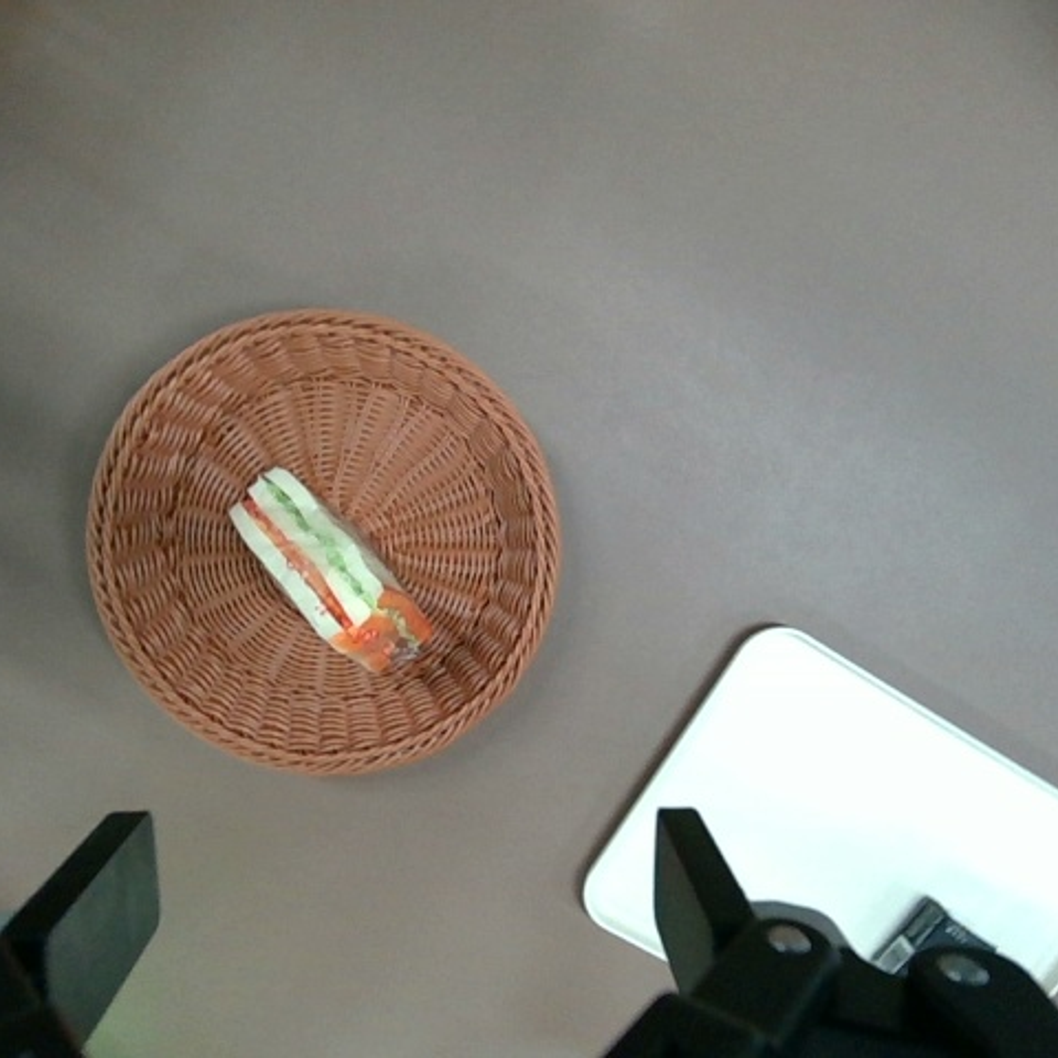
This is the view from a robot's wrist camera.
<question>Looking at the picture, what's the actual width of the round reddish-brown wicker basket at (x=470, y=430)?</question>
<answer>29.1 cm</answer>
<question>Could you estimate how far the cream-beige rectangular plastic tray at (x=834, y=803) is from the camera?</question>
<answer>63.5 cm</answer>
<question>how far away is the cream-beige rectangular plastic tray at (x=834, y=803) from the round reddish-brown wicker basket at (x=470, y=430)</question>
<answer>38.6 cm</answer>
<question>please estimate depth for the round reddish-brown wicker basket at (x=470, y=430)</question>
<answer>55.5 cm</answer>
